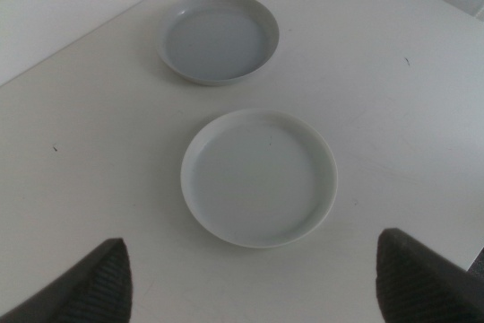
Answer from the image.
Prompt: Distance of the white bowl from the lens?
Response: 20.0 inches

Prompt: How wide is the white bowl, so I know how far to open the claw?
Response: 7.4 inches

